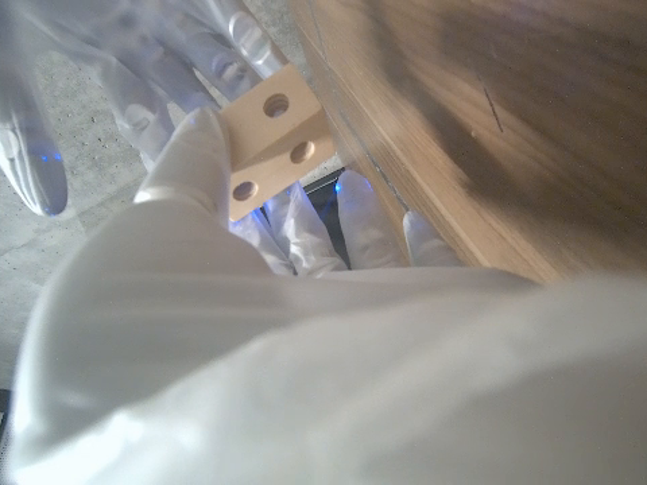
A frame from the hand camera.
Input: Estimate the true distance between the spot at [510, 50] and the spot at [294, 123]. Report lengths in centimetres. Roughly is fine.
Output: 9 centimetres
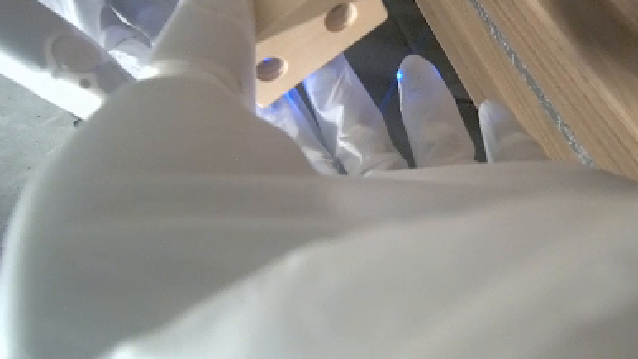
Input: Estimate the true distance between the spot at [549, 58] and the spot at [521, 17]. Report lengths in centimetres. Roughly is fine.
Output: 3 centimetres
